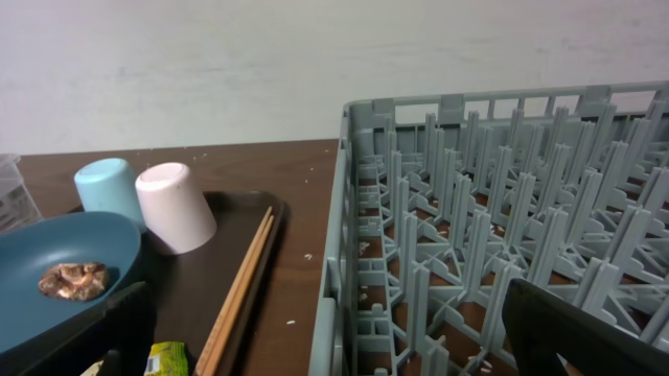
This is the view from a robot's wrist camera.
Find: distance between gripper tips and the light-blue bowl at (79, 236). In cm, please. 38.9 centimetres.
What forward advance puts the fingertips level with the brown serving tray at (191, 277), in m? 0.200 metres.
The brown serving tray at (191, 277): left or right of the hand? Left.
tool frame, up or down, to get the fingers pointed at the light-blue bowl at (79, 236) Down.
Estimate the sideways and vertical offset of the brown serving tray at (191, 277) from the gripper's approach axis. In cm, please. 14.2 centimetres left, then 15.4 centimetres down.
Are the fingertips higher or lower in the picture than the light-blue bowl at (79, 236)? Lower.
